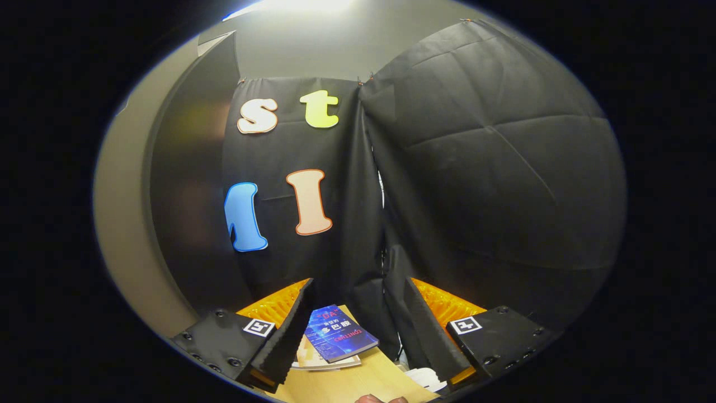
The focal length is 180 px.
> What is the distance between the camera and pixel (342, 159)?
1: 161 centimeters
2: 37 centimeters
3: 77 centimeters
3
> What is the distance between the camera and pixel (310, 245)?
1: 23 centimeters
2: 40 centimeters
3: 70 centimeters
3
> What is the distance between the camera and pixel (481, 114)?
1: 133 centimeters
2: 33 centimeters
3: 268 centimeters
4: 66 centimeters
2
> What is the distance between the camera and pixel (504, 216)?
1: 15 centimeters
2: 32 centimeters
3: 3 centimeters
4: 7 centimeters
2
